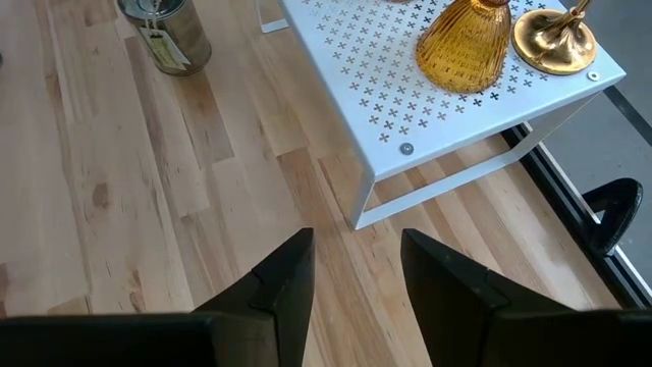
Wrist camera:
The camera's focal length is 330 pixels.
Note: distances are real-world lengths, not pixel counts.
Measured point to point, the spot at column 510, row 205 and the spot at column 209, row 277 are 0.347 m apart.
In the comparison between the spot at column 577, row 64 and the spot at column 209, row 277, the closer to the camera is the spot at column 577, row 64.
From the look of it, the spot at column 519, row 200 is 0.390 m from the camera.
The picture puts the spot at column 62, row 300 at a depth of 0.326 m.
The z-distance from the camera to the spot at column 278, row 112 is 0.421 m.
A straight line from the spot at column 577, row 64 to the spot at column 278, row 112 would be 0.307 m long.
